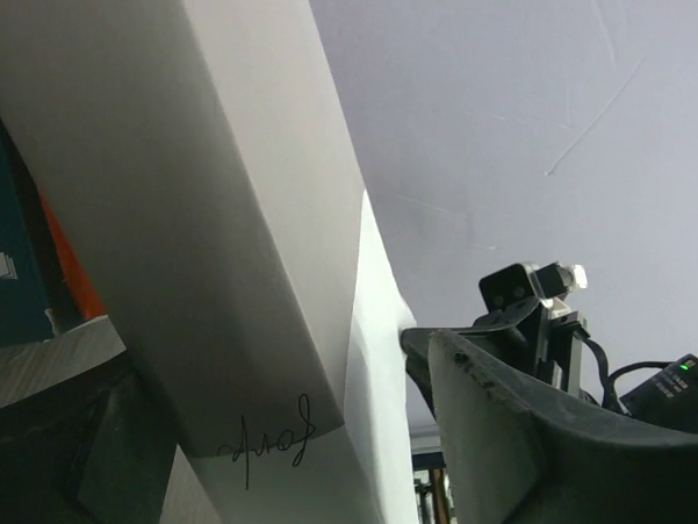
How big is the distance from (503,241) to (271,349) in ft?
1.570

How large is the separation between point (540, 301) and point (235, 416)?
0.306m

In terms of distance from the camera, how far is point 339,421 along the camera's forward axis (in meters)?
0.099

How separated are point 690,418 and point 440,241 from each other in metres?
0.277

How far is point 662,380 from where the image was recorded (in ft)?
1.055

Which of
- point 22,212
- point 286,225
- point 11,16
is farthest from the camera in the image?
point 22,212

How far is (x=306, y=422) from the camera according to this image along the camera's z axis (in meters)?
0.098

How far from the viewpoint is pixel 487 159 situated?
0.469 meters

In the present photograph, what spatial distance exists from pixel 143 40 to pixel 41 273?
0.149m

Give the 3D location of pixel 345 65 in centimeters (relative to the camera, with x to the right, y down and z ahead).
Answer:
(-0.3, -15.8, 40.7)

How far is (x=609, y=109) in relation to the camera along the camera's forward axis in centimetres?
44.0

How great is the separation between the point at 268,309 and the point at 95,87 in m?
0.044

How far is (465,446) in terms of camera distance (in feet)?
0.366

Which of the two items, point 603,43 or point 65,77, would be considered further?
point 603,43

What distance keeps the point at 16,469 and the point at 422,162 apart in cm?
44.1

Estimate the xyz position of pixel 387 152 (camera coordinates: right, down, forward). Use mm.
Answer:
(34, -99, 462)

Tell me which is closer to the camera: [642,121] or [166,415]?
[166,415]

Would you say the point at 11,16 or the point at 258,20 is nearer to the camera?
the point at 11,16

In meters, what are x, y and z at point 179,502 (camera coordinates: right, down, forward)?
(-0.109, 0.154, 0.311)

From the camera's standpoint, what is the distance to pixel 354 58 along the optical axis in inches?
15.88

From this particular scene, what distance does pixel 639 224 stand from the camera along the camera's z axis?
1.712 ft

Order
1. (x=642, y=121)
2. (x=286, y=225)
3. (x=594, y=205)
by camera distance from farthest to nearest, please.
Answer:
(x=594, y=205)
(x=642, y=121)
(x=286, y=225)

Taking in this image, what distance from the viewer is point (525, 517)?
0.080 meters
